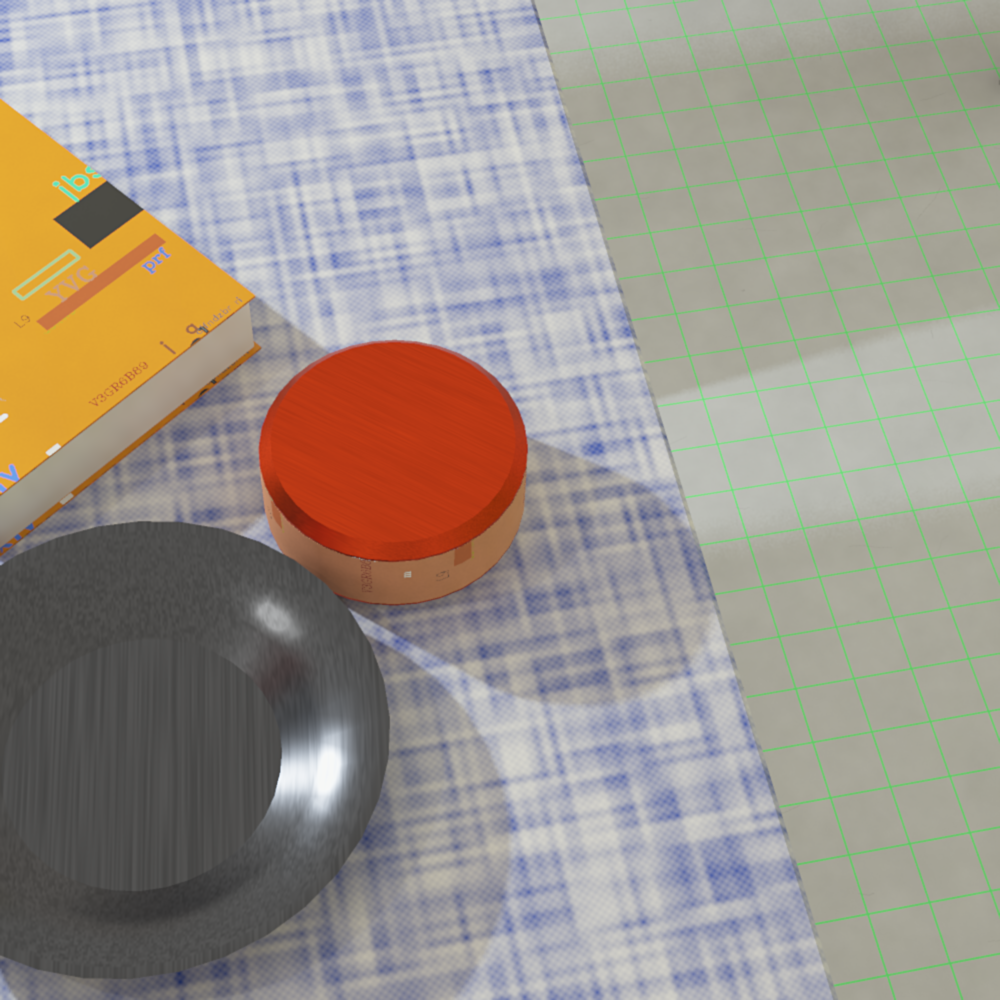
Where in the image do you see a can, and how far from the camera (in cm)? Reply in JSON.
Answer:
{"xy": [394, 471], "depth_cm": 64.0}

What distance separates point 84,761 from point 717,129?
146.5 centimetres

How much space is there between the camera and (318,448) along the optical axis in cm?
64.4

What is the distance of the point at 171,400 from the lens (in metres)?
0.687

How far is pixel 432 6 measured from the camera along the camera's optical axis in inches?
31.63

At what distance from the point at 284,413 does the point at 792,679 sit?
1.055m

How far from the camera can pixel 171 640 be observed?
0.640 meters

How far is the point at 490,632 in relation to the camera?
0.649m

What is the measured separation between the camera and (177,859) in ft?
1.968

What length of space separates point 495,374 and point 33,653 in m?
0.183

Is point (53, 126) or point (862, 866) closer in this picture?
point (53, 126)

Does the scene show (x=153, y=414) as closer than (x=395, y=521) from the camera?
No

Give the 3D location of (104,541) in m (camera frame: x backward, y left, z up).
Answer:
(-0.641, 0.123, -0.013)

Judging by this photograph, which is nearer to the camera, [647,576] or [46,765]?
[46,765]

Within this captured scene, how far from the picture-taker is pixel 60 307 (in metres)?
0.680

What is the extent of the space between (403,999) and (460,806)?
0.203 feet

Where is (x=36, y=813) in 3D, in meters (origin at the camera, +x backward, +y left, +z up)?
(-0.607, 0.137, -0.092)

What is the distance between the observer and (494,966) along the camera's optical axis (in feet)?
1.931
